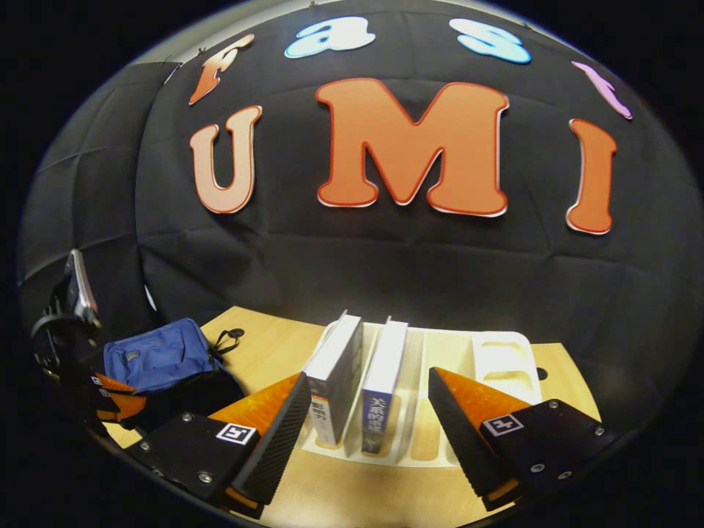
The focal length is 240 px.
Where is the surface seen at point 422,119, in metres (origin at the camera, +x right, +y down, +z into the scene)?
(0.129, -0.306, 0.345)

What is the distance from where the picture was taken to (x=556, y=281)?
387mm

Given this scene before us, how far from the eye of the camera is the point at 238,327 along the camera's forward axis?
2.118ft

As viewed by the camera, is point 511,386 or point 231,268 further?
point 231,268

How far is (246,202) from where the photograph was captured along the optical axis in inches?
20.21

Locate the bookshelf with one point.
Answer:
(500, 360)

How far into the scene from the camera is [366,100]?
356 millimetres

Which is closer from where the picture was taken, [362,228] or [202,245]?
[362,228]

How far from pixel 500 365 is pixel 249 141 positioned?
0.712 m

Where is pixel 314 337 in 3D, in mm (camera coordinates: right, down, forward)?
(-104, 233, 620)

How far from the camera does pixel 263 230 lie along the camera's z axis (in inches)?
21.54

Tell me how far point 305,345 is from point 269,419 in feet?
1.757

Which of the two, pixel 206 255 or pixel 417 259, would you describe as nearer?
pixel 417 259

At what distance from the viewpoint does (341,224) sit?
49.3 cm

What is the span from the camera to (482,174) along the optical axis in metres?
0.355

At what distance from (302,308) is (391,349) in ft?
1.381

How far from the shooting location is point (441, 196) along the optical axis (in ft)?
1.311

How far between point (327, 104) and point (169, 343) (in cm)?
70.7
